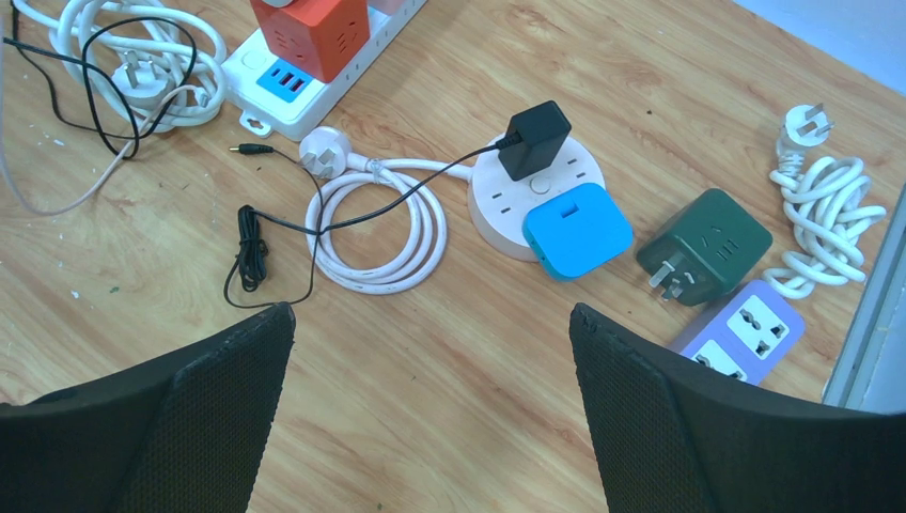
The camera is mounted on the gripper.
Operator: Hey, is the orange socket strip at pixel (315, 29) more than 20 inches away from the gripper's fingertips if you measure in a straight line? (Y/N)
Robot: N
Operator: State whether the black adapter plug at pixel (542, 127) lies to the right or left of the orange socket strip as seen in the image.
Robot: Right
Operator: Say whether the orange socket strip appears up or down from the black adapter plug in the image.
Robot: Up
